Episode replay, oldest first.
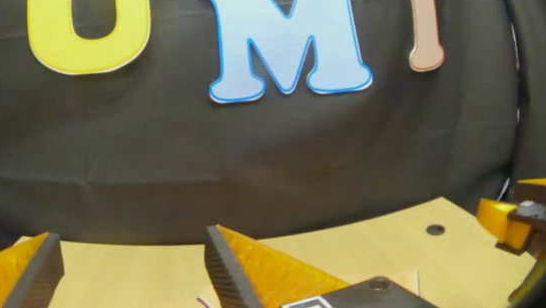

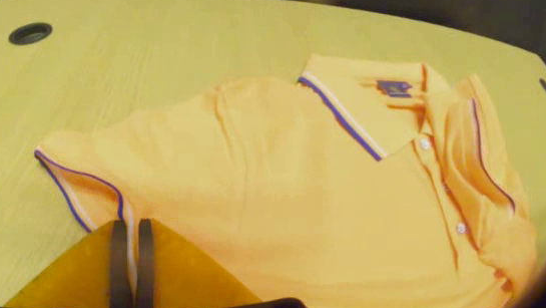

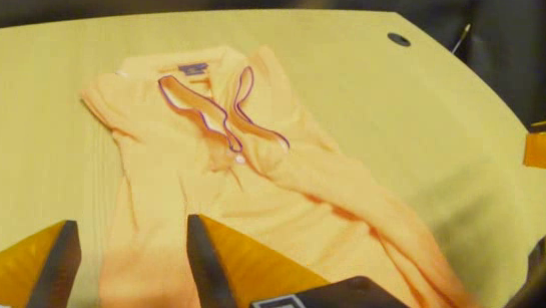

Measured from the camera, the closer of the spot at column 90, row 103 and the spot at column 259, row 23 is the spot at column 90, row 103.
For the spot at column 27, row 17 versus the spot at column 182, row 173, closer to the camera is the spot at column 182, row 173.
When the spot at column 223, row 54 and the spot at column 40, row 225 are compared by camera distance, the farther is the spot at column 223, row 54.
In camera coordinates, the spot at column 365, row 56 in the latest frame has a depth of 0.540 m.
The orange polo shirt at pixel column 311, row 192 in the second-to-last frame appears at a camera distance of 0.211 m.
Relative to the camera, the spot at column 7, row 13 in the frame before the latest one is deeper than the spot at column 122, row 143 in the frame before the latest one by 0.092 m.
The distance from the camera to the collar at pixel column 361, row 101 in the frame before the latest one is 0.293 m.
